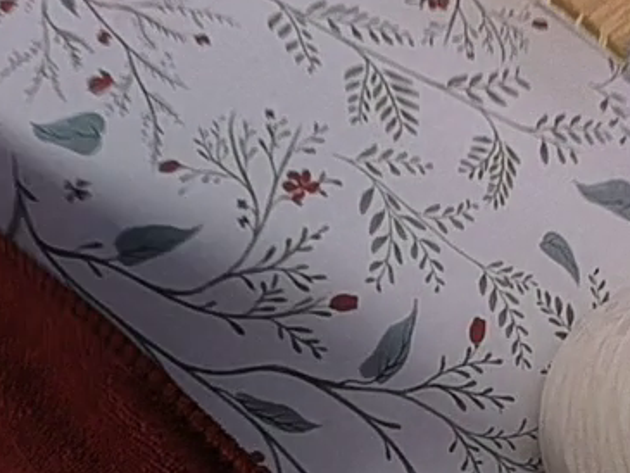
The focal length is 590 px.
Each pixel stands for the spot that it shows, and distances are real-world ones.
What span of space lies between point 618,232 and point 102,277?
0.205 m

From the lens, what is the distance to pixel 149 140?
0.733 ft

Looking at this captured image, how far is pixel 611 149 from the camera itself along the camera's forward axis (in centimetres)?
23.4

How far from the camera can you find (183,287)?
20.6 cm

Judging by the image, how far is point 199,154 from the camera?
0.730 ft

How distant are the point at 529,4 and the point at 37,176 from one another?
233 mm

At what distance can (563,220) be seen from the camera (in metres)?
0.222

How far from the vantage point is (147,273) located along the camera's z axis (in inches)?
8.15

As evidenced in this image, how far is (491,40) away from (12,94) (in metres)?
0.211

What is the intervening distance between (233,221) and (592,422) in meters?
0.141

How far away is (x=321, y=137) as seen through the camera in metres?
0.227

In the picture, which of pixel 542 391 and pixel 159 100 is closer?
pixel 542 391

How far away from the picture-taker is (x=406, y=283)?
8.29 inches

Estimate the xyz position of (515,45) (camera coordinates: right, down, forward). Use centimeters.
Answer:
(9.0, -8.7, 24.7)

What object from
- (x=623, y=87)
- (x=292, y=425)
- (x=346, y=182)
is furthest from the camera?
(x=623, y=87)

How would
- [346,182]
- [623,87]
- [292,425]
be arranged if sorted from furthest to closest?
[623,87], [346,182], [292,425]

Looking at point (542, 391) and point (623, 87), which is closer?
point (542, 391)

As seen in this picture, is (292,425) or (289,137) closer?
(292,425)

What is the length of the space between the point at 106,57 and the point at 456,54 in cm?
15.0

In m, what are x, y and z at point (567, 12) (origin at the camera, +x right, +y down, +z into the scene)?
(0.104, -0.093, 0.217)

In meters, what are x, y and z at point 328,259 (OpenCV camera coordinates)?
(0.005, 0.008, 0.212)

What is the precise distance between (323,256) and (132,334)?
0.074 meters

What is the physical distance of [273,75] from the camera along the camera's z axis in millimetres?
235
